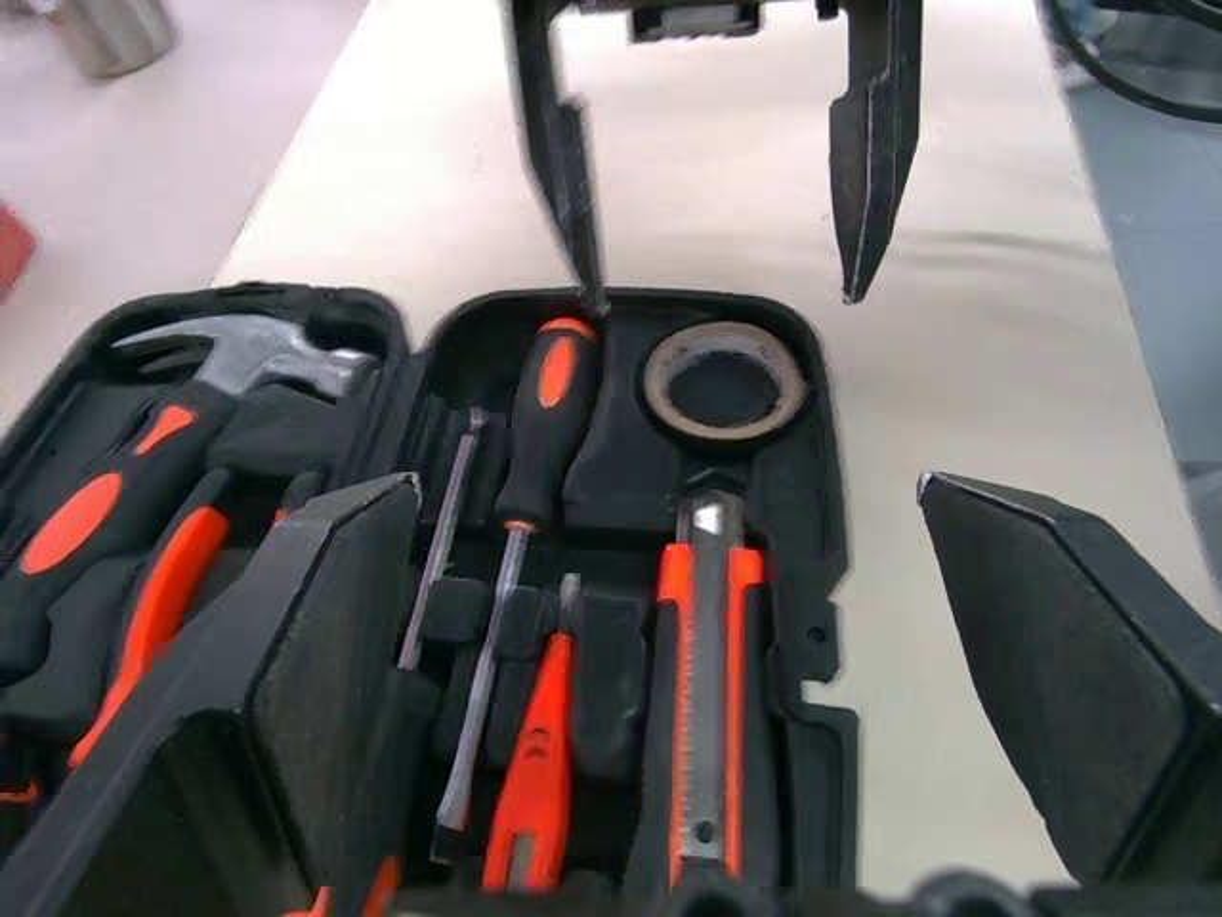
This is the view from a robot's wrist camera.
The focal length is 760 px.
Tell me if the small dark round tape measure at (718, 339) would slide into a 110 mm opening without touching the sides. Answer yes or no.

Yes

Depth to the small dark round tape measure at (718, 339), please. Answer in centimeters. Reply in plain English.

From where the picture was taken, the small dark round tape measure at (718, 339) is about 26.5 cm away.

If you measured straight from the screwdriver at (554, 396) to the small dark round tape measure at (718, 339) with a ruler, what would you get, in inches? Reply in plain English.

The straight-line distance between the screwdriver at (554, 396) and the small dark round tape measure at (718, 339) is 2.4 in.

